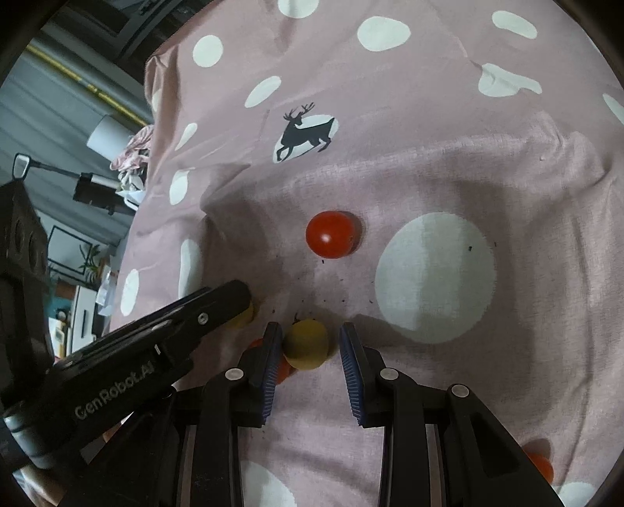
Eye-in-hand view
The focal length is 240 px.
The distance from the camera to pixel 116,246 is 1.659 m.
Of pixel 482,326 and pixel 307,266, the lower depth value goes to pixel 482,326.
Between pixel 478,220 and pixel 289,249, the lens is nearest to pixel 478,220.
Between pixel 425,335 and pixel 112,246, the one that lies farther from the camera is pixel 112,246.
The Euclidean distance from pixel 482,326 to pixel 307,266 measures 0.108 m.
